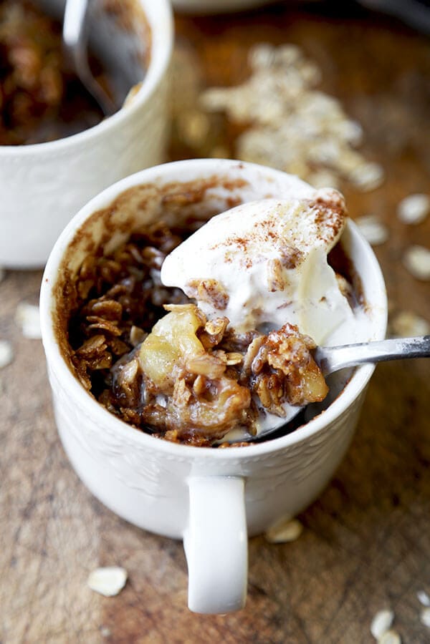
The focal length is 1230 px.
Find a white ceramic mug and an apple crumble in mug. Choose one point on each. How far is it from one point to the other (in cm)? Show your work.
White ceramic mug: at (183, 471), depth: about 29.6 cm
Apple crumble in mug: at (206, 353), depth: about 31.1 cm
Offset in the image plane: about 2.9 cm
Depth offset = 31.1 - 29.6 = 1.5 cm
Distance = sqrt(offset in the image plane^2 + depth offset^2) = sqrt(2.9^2 + 1.5^2) = 3.3 cm
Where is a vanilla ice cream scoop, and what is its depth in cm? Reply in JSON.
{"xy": [267, 265], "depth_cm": 31.3}
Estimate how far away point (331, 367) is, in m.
0.314
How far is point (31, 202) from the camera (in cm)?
35.7
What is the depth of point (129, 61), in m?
0.402
